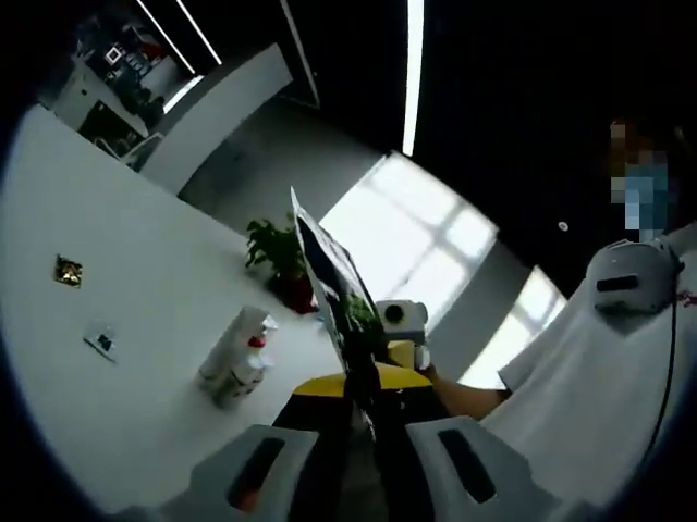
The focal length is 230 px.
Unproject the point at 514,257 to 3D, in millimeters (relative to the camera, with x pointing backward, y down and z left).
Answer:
(-2306, -39, -1958)

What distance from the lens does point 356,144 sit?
2854mm

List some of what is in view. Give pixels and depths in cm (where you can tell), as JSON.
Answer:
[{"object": "potted plant", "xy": [276, 252], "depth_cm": 101.7}, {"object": "small gold wrapper", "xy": [66, 271]}, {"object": "small sachet", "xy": [100, 340]}, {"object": "white table", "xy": [131, 294]}, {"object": "thin flat packet", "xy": [332, 289]}]

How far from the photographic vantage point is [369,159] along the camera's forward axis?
2.792m

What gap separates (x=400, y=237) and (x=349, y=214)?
651mm

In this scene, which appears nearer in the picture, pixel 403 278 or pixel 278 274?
pixel 278 274

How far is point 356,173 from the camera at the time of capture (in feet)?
9.061

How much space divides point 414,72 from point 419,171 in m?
1.438

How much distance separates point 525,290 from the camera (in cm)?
219.2

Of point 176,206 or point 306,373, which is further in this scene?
point 176,206

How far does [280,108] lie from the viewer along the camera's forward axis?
3123mm

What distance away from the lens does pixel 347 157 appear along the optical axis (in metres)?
2.817

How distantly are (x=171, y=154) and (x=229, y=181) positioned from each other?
3.435 feet

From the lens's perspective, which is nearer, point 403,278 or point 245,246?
point 245,246

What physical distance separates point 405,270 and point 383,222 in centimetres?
59.9

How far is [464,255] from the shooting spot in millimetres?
2396

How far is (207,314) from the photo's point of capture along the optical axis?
481mm

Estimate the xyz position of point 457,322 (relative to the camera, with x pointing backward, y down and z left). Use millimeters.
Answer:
(-2240, 668, -1125)
